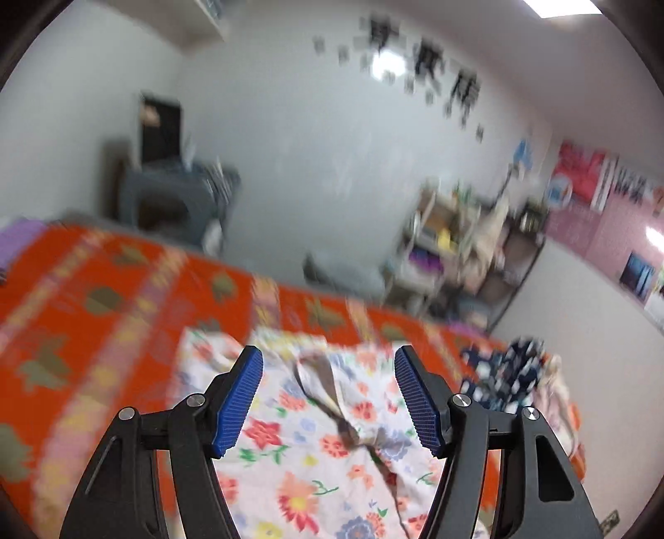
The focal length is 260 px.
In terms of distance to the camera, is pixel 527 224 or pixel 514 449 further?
pixel 527 224

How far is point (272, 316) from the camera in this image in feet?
1.668

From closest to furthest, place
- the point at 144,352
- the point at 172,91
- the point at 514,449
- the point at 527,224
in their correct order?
the point at 514,449, the point at 144,352, the point at 172,91, the point at 527,224

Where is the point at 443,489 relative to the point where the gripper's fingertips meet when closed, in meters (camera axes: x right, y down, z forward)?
(0.028, 0.017, -0.087)

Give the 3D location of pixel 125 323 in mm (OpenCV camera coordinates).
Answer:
(-341, 69, 322)

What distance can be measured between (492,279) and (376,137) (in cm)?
132.4

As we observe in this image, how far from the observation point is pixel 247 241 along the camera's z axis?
1333 mm

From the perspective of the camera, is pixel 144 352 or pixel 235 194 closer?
pixel 144 352

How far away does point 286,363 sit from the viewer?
0.394 m

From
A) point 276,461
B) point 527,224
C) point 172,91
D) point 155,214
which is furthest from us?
point 527,224

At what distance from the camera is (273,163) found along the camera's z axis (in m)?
1.155

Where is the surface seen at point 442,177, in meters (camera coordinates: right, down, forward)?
(0.634, -0.599, 1.276)

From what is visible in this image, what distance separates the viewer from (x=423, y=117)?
1098 mm

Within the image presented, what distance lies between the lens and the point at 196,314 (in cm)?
42.4

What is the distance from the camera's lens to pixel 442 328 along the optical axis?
29.42 inches

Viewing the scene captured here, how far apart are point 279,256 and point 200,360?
1.121 metres

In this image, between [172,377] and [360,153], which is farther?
[360,153]

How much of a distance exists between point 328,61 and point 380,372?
4.404 ft

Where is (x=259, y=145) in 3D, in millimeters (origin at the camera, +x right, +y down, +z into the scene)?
(-348, -672, 1100)

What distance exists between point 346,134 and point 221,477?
4.392 feet

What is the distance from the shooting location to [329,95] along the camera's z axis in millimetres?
1014

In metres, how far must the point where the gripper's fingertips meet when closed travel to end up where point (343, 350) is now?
0.344

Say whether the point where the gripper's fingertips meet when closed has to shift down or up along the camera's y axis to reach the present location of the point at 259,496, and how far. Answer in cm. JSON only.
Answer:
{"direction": "down", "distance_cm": 21.0}

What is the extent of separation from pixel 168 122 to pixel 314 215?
870 mm

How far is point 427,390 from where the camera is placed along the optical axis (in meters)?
0.079

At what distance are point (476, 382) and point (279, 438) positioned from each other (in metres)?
0.528

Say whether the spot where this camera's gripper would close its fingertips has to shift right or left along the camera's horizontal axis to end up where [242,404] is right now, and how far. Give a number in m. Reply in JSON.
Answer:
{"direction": "left", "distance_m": 0.033}
